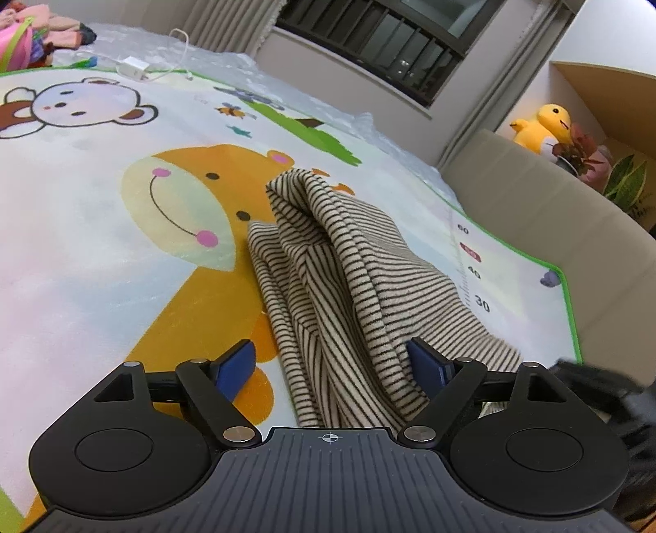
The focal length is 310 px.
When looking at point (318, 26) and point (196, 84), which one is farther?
point (318, 26)

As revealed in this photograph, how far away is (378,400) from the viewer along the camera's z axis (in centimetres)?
13.1

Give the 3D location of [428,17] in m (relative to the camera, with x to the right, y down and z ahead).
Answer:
(0.715, -1.796, 1.532)

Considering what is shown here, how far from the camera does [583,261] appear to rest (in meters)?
0.47

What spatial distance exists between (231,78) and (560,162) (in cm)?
114.3

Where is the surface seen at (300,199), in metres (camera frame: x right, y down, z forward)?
(-0.015, -0.037, 0.158)

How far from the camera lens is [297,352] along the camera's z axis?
0.16 meters

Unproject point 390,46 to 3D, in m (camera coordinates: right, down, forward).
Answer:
(0.451, -1.604, 1.738)

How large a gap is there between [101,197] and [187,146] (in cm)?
14.0

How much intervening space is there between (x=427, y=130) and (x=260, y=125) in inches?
72.86

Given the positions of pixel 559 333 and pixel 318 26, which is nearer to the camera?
pixel 559 333

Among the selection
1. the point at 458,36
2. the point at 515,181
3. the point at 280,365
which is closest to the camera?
the point at 280,365

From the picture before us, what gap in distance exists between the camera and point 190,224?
21.4 cm

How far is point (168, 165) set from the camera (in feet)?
0.82

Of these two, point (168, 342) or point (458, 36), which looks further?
point (458, 36)

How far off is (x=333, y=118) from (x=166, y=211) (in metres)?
0.80

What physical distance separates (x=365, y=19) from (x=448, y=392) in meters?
2.39

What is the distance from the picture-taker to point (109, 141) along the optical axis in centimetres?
22.6

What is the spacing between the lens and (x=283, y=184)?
15.9 cm

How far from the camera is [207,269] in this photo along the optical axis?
0.631ft

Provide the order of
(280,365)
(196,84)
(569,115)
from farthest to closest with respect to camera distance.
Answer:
(569,115) → (196,84) → (280,365)

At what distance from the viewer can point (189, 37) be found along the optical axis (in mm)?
1530

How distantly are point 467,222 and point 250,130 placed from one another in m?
0.53
